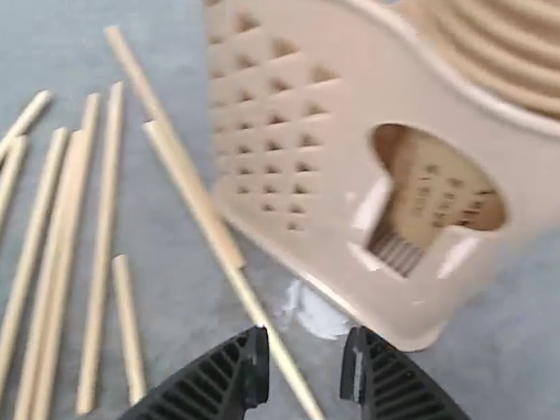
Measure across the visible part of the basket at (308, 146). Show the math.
Real size ≈ 12.8 cm
Opposite edges: (206, 27), (522, 244)
Apparent size = sqrt((522 - 206)^2 + (244 - 27)^2) = 383 px
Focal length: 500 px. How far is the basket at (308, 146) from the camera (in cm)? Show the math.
Depth = focal length * real size / apparent size = 500 * 12.8 / 383 = 16.7 cm
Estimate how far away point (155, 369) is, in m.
0.230
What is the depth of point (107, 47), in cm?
31.0
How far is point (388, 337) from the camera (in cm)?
24.8
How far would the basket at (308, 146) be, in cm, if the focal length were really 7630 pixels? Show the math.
Depth = focal length * real size / apparent size = 7630 * 12.8 / 383 = 255.0 cm
